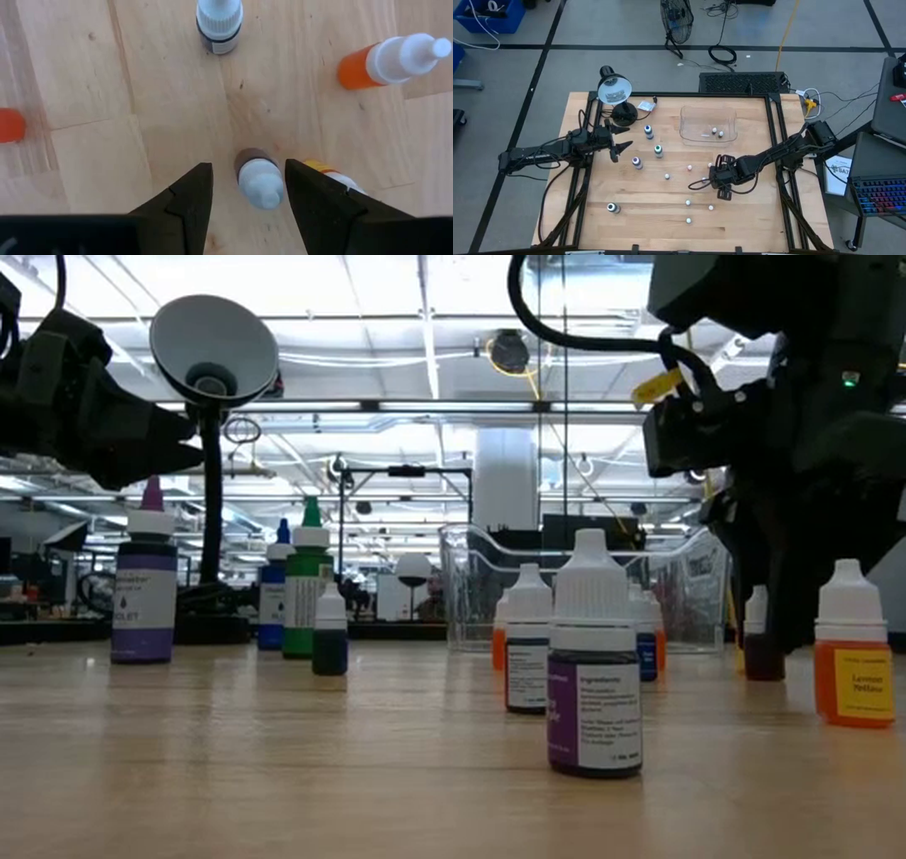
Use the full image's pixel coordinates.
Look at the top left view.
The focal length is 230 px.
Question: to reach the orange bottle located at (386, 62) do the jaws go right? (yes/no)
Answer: yes

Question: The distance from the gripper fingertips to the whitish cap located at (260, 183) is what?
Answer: My estimate: 1.9 centimetres.

